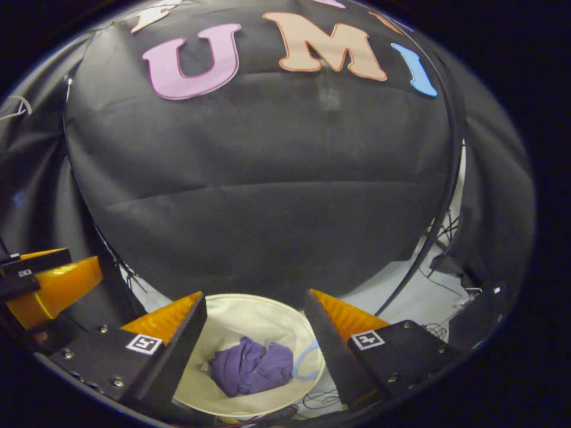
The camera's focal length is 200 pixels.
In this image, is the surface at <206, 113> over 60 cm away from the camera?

No.

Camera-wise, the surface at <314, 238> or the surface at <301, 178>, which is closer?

surface at <301, 178>

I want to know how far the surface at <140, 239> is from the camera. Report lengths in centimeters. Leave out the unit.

45.9

